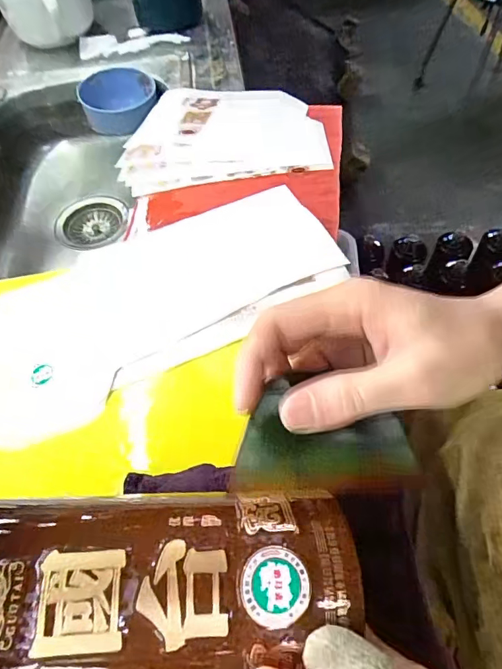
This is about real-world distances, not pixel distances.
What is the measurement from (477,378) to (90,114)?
0.643 m

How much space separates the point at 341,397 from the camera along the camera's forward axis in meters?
0.195

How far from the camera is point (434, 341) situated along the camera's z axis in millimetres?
197

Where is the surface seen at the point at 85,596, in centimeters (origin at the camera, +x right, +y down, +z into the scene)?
(-6.0, 9.5, 16.1)

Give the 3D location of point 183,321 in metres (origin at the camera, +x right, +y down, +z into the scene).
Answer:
(-0.057, -0.011, 0.375)

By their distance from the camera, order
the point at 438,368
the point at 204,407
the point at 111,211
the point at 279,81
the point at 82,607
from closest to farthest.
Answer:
the point at 82,607 → the point at 438,368 → the point at 204,407 → the point at 111,211 → the point at 279,81

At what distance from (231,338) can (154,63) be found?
55.2 cm

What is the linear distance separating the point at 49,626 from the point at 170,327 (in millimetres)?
243

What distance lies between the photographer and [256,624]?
16.9cm

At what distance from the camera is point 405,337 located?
0.654 feet

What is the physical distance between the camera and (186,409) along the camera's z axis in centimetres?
33.1

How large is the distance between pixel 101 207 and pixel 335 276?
1.320ft

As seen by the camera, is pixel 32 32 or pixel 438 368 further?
pixel 32 32

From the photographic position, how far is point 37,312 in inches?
15.72

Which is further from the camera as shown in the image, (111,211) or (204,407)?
(111,211)

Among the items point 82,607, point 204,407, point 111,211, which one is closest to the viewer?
point 82,607

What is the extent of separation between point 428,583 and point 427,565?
0.013 m

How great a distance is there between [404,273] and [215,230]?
0.679 m

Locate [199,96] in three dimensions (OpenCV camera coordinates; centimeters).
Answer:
(-6.9, -32.2, 60.0)

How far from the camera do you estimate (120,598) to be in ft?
0.535

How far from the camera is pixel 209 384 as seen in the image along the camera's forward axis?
341 millimetres

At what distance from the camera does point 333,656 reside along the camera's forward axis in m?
0.163

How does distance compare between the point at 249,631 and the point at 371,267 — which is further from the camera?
the point at 371,267
